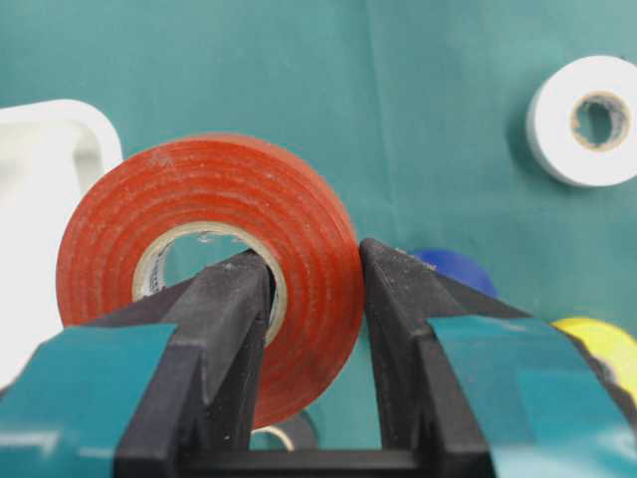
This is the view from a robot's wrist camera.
Work out how far the surface at (x=471, y=193) is from the surface at (x=113, y=69). Measure in cm.
24.5
Estimate the camera's range to the red tape roll @ (x=198, y=188). Measure in cm.
14.4
Between the surface at (x=214, y=348) and the surface at (x=253, y=257), which is nearer the lens?
surface at (x=214, y=348)
Estimate how far from the lens the surface at (x=55, y=202) is. Measure in cm.
41.3
How far off is the surface at (x=471, y=193) from whoever took this picture? Measure in cm.
40.4
Which is further into the scene, the surface at (x=113, y=69) or the surface at (x=491, y=370)?
surface at (x=113, y=69)
Depth to the surface at (x=462, y=16), please. Measure in cm.
40.5
